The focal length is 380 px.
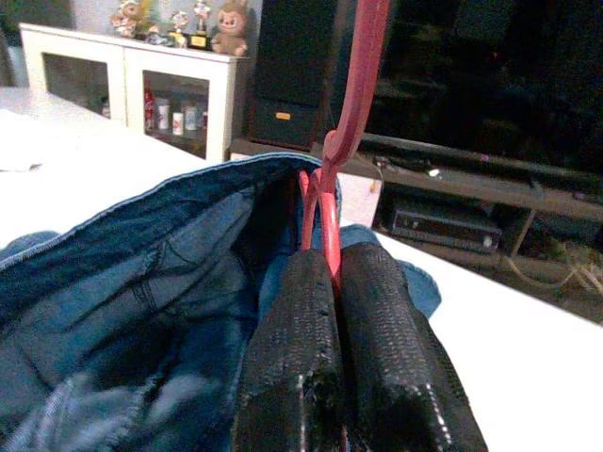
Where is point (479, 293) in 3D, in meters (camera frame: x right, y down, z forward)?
(0.217, 0.087, 0.465)

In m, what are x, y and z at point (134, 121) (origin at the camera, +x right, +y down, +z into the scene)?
(-0.559, -0.335, 1.267)

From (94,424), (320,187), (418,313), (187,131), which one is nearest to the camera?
(418,313)

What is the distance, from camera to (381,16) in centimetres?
6.5

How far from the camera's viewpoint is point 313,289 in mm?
72

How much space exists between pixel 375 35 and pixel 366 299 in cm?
4.7

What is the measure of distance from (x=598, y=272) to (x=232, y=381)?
1479 mm

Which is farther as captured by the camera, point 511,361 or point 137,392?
point 511,361

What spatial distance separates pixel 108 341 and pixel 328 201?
0.192m

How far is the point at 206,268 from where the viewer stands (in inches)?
9.43

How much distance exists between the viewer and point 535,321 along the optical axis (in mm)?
429

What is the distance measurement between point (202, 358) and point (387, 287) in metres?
0.209

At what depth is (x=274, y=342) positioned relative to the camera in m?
0.063

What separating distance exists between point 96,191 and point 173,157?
0.218 meters

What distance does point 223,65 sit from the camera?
1.160 m

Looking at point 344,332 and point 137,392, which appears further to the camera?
point 137,392

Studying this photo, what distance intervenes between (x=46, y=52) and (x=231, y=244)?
54.92 inches

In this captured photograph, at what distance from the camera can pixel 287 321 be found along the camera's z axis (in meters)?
0.065

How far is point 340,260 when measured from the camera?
0.089 m

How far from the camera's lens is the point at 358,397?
2.39 inches

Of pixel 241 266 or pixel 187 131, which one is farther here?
pixel 187 131

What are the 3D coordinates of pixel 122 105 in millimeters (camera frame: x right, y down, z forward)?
(-591, -385, 1254)

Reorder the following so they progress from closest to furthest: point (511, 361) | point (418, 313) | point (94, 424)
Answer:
point (418, 313) < point (94, 424) < point (511, 361)
